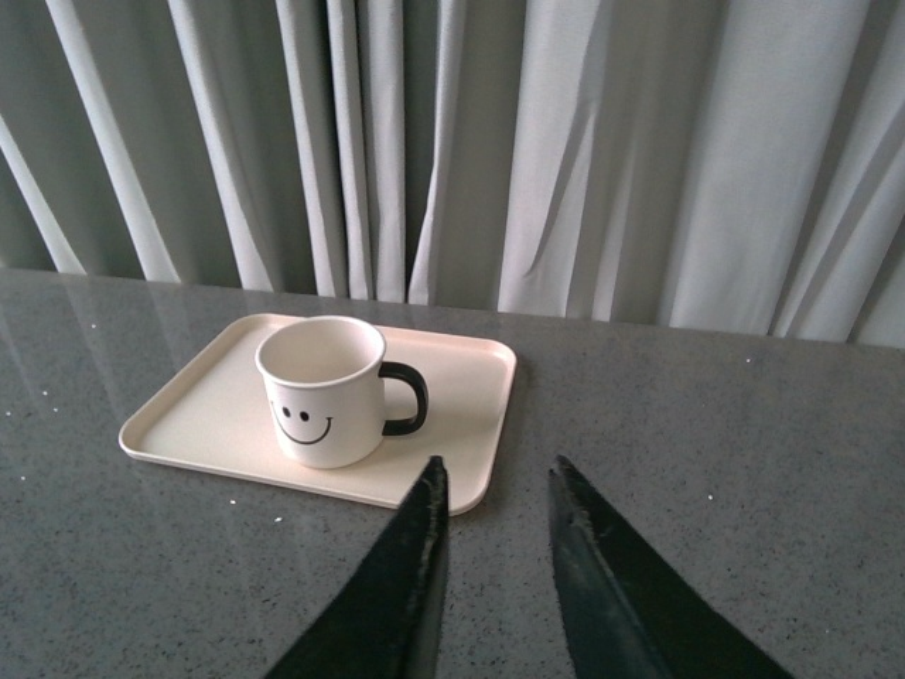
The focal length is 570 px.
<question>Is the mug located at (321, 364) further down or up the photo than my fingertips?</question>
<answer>up</answer>
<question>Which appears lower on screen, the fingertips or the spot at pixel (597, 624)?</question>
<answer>the spot at pixel (597, 624)</answer>
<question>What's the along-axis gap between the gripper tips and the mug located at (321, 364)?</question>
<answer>approx. 12.5 inches</answer>
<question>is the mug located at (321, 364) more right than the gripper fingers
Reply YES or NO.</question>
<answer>NO</answer>
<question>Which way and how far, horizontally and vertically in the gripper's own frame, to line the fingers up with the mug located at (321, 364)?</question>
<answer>left 4.6 inches / down 6.9 inches</answer>
